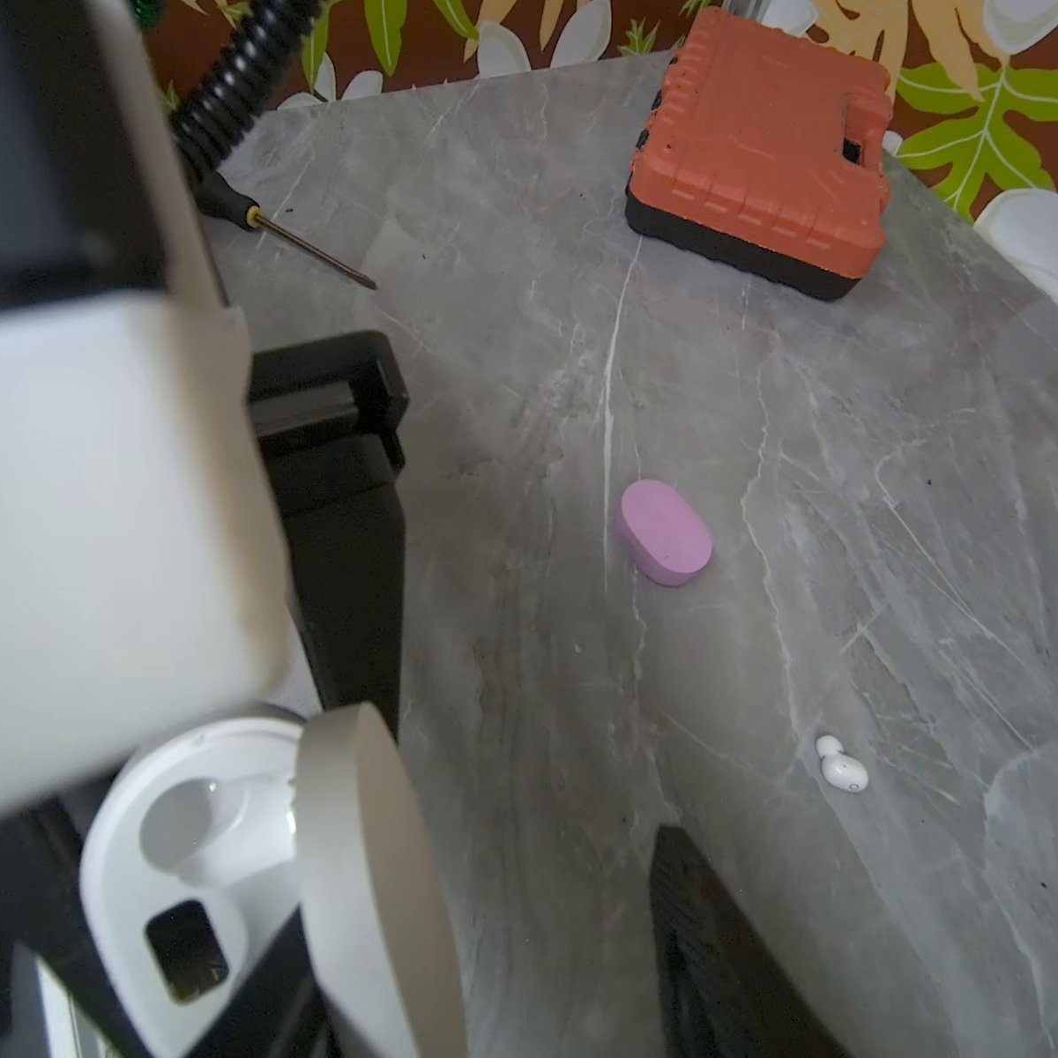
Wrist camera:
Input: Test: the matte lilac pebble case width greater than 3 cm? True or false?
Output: true
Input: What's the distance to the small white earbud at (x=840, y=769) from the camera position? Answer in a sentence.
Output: It's about 29.8 cm away.
